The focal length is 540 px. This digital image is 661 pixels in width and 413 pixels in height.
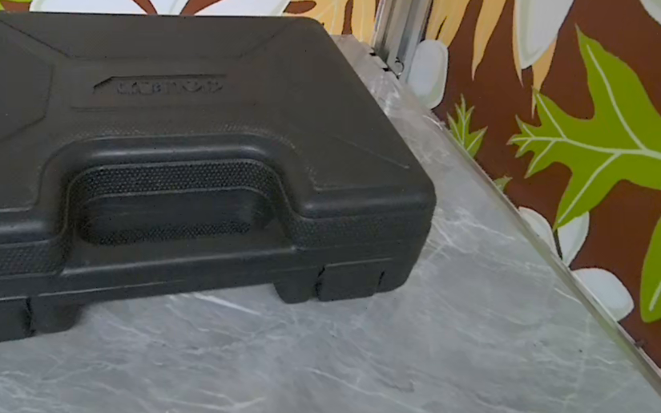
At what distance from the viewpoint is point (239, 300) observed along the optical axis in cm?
26.2

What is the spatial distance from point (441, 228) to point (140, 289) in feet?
0.609

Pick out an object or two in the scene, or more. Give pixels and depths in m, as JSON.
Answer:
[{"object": "black plastic case", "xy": [143, 165], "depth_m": 0.227}]

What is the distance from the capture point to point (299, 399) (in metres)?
0.233

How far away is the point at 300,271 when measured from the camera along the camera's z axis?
243 millimetres

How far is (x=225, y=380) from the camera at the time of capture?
231 millimetres

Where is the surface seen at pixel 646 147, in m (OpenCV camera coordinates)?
(0.183, -0.033, 0.346)

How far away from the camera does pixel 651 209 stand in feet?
1.146

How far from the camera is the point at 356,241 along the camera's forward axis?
0.797 feet

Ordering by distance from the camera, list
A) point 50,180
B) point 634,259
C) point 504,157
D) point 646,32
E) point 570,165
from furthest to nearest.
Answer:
point 504,157 > point 570,165 > point 634,259 > point 646,32 > point 50,180

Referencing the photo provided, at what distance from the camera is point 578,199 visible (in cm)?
39.9

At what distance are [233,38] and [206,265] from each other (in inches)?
6.03

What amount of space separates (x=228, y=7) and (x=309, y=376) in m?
0.354

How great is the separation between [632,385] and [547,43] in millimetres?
226

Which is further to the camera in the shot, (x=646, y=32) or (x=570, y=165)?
(x=570, y=165)

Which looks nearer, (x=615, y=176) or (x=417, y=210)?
(x=417, y=210)

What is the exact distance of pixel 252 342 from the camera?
0.811ft

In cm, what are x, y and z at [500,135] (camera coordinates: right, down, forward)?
(13.5, -5.5, 46.4)
